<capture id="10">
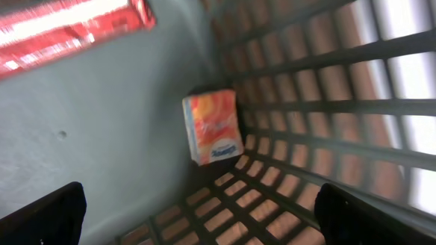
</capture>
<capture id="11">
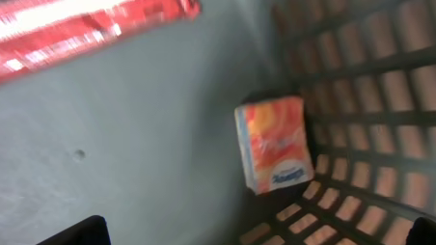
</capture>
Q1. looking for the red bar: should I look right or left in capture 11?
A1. Left.

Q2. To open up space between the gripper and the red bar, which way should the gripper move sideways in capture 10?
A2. Right.

